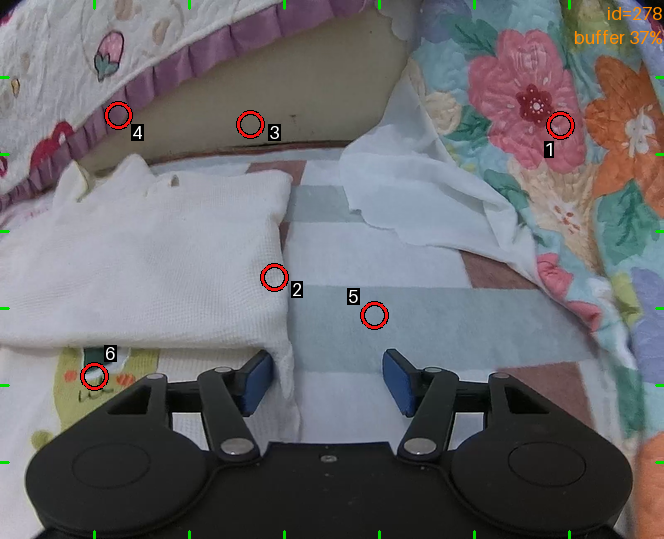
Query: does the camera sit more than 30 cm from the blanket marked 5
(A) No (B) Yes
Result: A
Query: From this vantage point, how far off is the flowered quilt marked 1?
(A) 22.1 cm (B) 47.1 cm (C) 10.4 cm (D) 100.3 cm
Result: A
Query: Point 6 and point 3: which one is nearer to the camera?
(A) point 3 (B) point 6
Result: B
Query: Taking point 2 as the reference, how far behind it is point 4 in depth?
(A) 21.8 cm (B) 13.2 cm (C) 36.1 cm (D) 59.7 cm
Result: B
